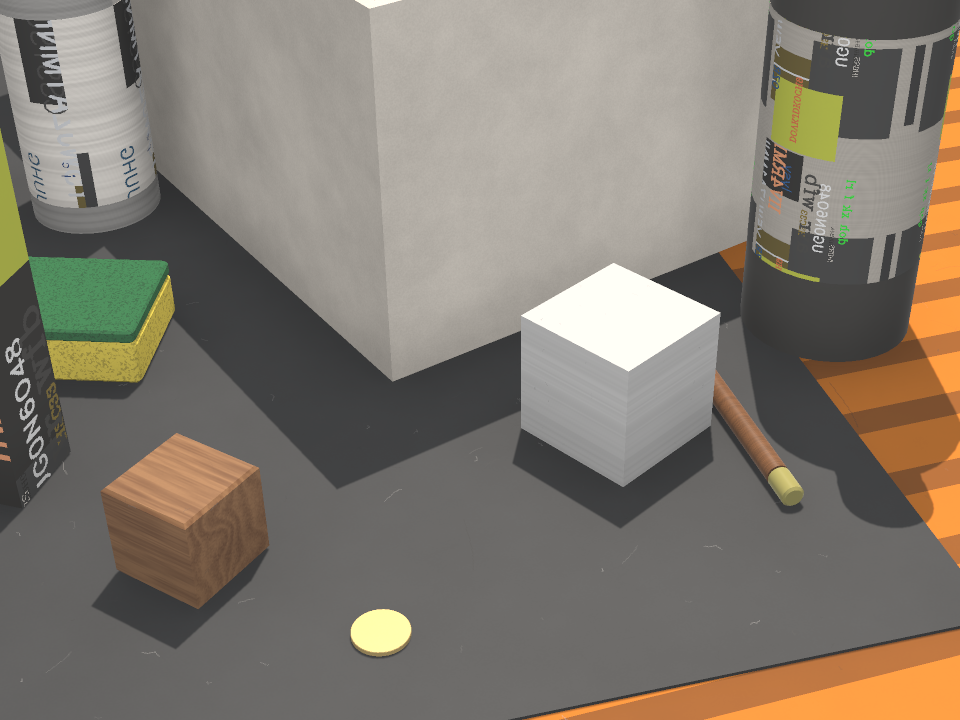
(1) If I'm looking through this camera, how far away is the cube at (618, 372)? (in cm) Just the number.
Solution: 56.4
(2) Quick one: the coin at (381, 632) nearer the lens than the spot at pixel (732, 53)? (Y/N)
Solution: Y
(3) Is the spot at pixel (189, 113) less than 30 cm away from where the picture was taken? (Y/N)
Solution: N
(4) Work out how far the spot at pixel (794, 301) is from the camera's viewpoint. (in cm) Just the number.
Solution: 65.0
(5) How far does the camera sit from the spot at pixel (883, 49)? (in cm) Just the number.
Solution: 57.7
(6) What's the depth to the spot at pixel (939, 209)? (in cm) Just the number.
Solution: 77.3
(7) I'd like the distance from the camera to the spot at pixel (676, 119). (in cm) Just the number.
Solution: 67.8
